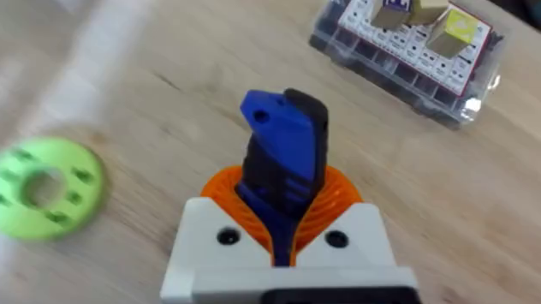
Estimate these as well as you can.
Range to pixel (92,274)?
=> 28.5 cm.
